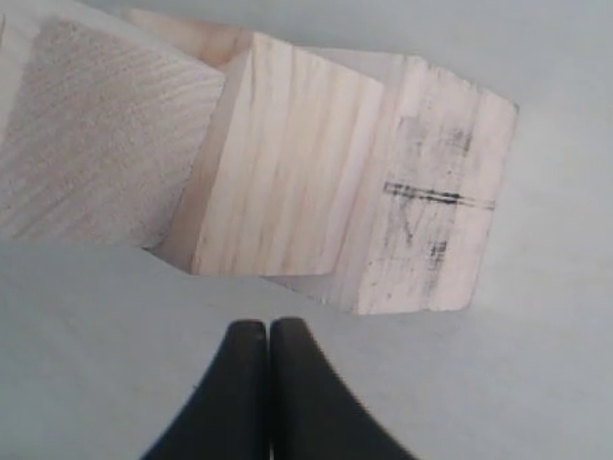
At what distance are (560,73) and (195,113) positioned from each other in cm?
15.4

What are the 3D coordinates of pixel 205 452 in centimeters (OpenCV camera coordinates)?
(-1.2, 2.5, 7.8)

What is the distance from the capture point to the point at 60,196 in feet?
0.44

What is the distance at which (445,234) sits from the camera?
0.773 ft

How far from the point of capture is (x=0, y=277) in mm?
496

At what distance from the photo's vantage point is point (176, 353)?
1.202ft

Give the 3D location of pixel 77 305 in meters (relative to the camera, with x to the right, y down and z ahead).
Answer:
(-0.148, 0.049, 0.430)

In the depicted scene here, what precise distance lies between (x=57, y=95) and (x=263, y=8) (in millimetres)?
236

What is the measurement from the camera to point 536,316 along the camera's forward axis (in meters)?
0.25

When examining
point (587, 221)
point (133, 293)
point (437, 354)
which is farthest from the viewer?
point (133, 293)

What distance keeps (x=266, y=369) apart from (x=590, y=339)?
17.2 cm

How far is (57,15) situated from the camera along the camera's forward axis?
0.12 m

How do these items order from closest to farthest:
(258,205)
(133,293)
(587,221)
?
1. (258,205)
2. (587,221)
3. (133,293)

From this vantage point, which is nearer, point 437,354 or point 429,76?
point 429,76

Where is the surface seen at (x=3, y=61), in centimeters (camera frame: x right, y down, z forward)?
(-5.6, -3.1, 11.9)

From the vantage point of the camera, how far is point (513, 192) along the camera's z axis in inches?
10.08

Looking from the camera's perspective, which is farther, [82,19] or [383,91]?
[383,91]

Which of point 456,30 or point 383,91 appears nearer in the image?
point 383,91

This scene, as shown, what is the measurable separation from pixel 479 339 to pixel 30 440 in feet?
1.09

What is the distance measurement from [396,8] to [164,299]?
0.20 metres

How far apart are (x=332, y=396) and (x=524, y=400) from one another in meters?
0.18

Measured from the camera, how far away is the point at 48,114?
125 millimetres

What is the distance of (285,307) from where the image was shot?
321 mm
